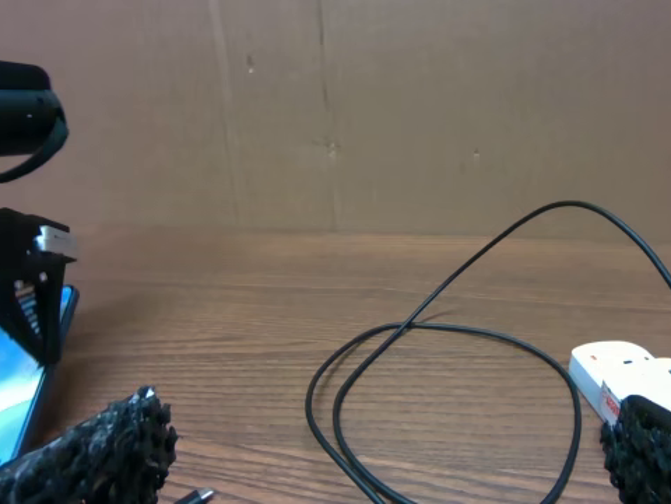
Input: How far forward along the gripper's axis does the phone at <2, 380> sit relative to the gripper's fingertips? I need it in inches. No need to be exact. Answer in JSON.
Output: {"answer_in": 7}
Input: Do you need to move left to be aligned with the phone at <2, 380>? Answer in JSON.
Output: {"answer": true}
